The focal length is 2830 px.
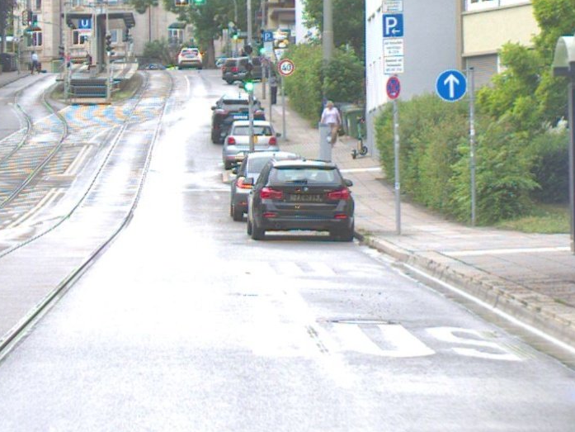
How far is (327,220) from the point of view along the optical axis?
49.5 metres

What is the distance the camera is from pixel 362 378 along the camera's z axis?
1937 centimetres

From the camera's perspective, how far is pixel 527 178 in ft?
175

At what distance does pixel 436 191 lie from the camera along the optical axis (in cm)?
6748

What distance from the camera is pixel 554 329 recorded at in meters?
25.5

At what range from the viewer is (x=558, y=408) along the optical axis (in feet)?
57.6

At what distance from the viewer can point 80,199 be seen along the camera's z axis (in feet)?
242

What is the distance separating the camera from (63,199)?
7363 cm

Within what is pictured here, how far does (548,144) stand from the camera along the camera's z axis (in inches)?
2127
